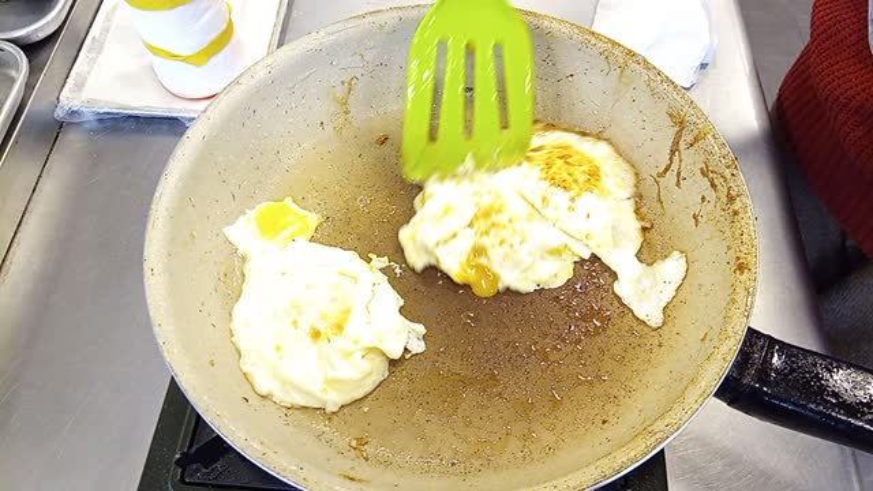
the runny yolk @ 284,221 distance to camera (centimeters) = 56
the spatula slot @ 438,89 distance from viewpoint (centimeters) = 58
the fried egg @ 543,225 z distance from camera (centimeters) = 54
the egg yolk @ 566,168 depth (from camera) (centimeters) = 55
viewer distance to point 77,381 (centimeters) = 56
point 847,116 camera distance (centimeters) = 60
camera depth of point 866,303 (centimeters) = 74
